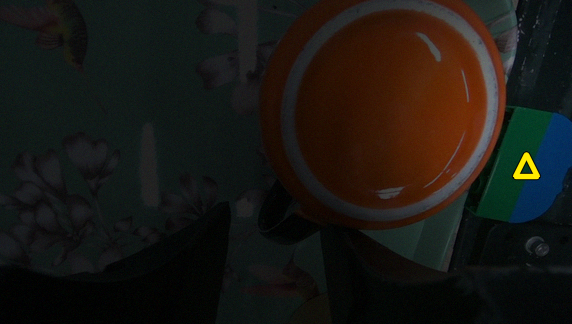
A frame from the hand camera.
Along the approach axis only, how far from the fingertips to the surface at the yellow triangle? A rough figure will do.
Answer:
About 23 millimetres.
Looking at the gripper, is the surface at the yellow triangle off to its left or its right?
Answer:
Right.
